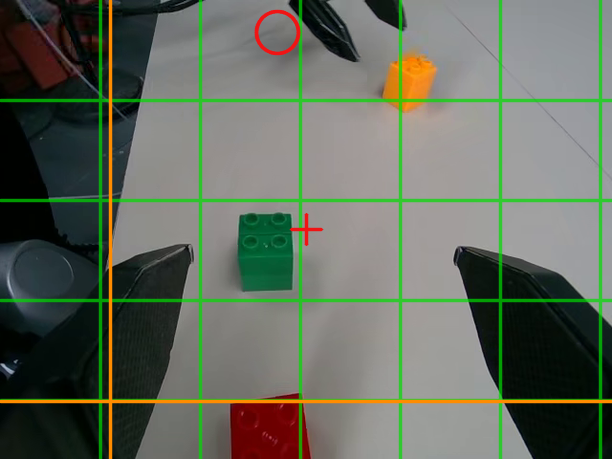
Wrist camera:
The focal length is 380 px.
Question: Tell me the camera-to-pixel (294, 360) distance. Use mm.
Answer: Roughly 200 mm from the viewpoint.

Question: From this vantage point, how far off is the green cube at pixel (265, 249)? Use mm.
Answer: 198 mm.

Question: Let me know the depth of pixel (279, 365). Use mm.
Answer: Somewhere near 198 mm.

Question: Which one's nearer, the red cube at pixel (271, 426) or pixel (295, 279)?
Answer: The red cube at pixel (271, 426) sits closer.

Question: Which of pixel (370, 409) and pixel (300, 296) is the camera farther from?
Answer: Pixel (300, 296) is more distant.

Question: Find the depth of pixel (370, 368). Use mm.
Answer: Estimated at 197 mm.

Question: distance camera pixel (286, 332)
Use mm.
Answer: About 211 mm.

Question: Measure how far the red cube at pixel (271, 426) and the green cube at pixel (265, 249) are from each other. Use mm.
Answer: Looks like 84 mm.

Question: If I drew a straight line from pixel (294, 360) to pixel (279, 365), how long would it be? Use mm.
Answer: I get 8 mm.

